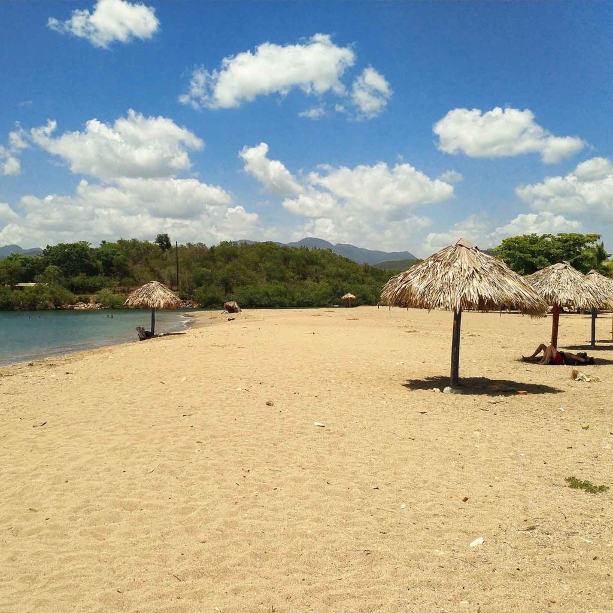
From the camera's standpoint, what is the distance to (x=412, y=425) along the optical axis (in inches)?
249

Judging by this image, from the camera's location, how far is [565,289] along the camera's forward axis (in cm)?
1200

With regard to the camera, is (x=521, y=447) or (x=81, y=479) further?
(x=521, y=447)

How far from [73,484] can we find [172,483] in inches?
38.3

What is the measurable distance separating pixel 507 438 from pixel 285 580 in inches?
155

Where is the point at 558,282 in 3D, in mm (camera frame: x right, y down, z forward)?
(6854, -644, 12180)

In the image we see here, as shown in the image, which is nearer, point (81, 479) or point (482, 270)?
point (81, 479)

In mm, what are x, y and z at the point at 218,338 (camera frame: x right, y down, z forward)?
(-3302, 1206, 16844)

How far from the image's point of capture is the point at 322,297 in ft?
184

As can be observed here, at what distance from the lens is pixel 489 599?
2.77 m

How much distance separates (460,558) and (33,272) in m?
78.8

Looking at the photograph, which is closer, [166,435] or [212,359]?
[166,435]

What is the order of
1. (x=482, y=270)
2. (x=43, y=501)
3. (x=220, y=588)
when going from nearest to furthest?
(x=220, y=588)
(x=43, y=501)
(x=482, y=270)

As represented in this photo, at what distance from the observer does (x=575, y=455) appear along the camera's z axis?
518 cm

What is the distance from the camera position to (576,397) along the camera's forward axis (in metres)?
8.06

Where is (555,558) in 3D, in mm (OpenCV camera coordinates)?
(1765, 1790, 3174)

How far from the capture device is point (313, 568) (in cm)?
313

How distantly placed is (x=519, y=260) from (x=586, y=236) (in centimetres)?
600

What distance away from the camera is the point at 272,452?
525 cm

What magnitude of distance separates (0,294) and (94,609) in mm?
58794

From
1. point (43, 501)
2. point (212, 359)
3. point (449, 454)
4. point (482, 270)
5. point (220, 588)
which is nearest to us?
point (220, 588)

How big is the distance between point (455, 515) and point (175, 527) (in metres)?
2.36

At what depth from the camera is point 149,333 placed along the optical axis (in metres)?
20.5
